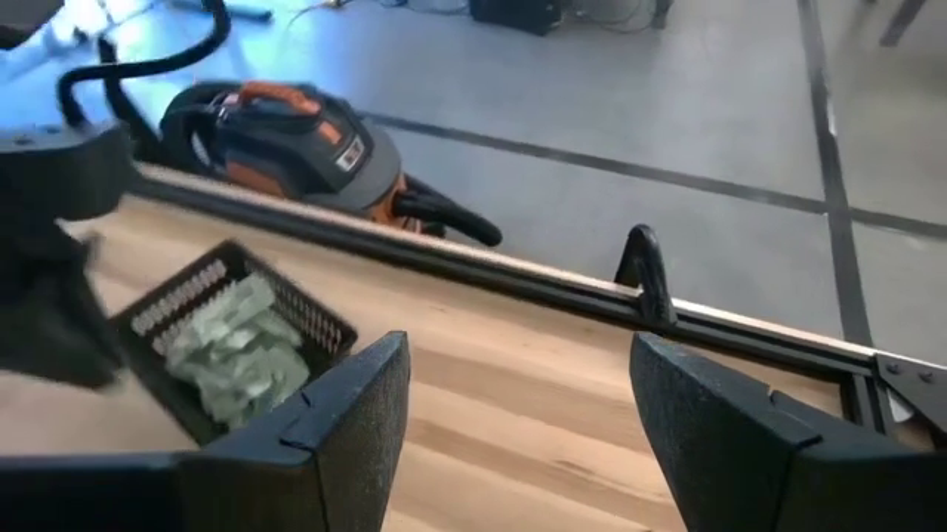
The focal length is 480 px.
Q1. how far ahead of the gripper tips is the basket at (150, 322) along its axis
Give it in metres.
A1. 0.225 metres

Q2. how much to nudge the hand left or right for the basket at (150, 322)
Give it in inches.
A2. 10.3 inches left

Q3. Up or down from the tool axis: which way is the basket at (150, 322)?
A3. down

